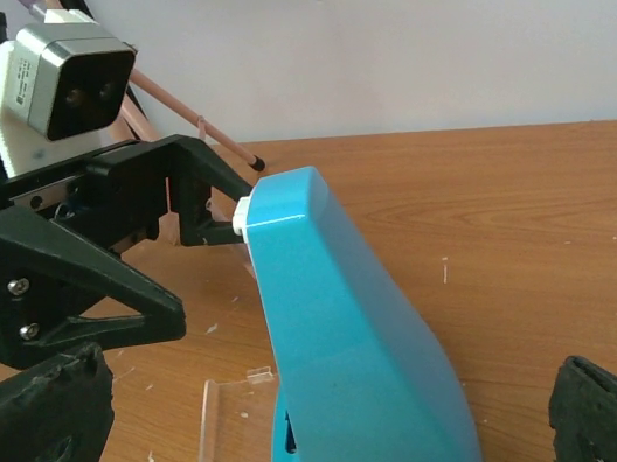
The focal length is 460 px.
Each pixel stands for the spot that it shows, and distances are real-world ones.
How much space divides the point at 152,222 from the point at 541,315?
0.907ft

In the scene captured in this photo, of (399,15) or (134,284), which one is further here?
(399,15)

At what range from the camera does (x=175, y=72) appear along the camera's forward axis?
2.569 feet

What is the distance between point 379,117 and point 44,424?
0.627m

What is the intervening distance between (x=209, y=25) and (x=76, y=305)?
594 mm

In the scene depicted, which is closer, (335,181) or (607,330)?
(607,330)

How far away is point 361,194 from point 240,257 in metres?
0.159

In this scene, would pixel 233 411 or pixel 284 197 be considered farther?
pixel 233 411

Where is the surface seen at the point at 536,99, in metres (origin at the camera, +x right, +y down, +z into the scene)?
(0.277, -0.159, 0.534)

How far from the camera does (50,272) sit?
170 millimetres

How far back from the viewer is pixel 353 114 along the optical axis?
0.668 m

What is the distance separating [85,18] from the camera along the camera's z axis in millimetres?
201

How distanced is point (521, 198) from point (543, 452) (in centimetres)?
25.5

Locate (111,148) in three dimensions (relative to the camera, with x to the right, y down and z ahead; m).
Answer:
(-0.105, -0.044, 0.245)

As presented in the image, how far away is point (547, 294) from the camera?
34.2cm

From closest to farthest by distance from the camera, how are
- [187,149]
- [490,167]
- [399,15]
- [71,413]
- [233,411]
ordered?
[71,413], [187,149], [233,411], [490,167], [399,15]

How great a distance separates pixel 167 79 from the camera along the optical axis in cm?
80.2

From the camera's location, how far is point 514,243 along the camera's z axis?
1.303 feet

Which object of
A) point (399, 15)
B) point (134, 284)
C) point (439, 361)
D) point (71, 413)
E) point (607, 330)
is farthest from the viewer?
point (399, 15)

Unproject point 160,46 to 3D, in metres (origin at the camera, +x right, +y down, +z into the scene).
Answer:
(-0.247, -0.310, 0.759)

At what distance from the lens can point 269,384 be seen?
0.360 m

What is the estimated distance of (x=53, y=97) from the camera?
18.1cm

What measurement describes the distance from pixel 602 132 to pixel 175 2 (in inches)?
24.27
